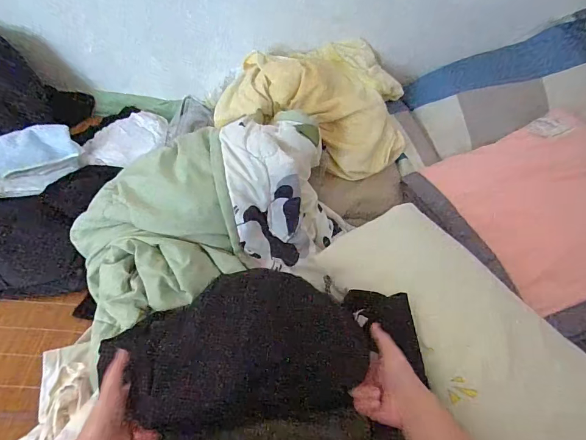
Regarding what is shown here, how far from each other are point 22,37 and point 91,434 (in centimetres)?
102.2

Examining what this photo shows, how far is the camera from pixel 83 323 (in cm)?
65.1

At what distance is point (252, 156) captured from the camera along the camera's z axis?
61.7 cm

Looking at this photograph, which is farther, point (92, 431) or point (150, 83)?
point (150, 83)

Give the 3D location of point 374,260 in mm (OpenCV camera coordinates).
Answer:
(136, 68, 615)

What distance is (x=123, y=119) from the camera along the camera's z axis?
992 mm

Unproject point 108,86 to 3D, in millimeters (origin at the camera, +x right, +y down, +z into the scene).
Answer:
(-539, -391, 1025)

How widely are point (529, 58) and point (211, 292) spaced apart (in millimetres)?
1029

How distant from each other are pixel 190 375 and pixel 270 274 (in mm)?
174

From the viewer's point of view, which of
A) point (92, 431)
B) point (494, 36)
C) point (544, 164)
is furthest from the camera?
point (494, 36)

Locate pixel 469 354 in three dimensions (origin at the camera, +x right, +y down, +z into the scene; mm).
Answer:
(241, 184, 505)

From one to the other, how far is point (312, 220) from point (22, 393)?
0.584m

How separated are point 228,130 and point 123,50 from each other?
58.5cm

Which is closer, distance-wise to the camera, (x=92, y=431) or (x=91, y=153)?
(x=92, y=431)

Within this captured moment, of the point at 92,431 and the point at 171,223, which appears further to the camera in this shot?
the point at 171,223

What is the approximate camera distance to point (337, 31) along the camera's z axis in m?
1.051

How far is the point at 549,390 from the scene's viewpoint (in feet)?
1.545

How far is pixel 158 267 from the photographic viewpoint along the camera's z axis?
579 millimetres

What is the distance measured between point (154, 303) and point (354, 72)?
67.7 centimetres

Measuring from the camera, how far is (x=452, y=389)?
0.481 m

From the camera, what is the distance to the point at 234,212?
0.612 meters

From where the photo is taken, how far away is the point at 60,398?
19.06 inches

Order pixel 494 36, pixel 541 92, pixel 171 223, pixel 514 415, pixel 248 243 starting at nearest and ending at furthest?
pixel 514 415 → pixel 171 223 → pixel 248 243 → pixel 541 92 → pixel 494 36
